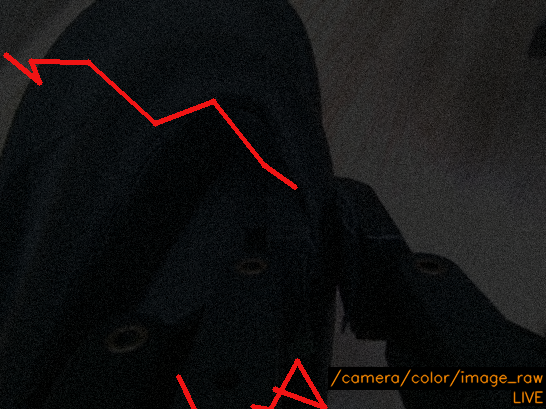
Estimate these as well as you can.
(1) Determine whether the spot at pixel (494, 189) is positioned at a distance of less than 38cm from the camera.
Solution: Yes
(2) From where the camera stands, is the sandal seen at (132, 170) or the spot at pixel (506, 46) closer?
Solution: sandal seen at (132, 170)
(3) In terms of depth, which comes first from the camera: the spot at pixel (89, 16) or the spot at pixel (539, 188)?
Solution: spot at pixel (89, 16)
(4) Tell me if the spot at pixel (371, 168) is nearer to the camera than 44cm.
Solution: Yes
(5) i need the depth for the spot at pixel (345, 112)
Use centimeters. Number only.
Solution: 21.0
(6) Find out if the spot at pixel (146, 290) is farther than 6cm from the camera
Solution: Yes
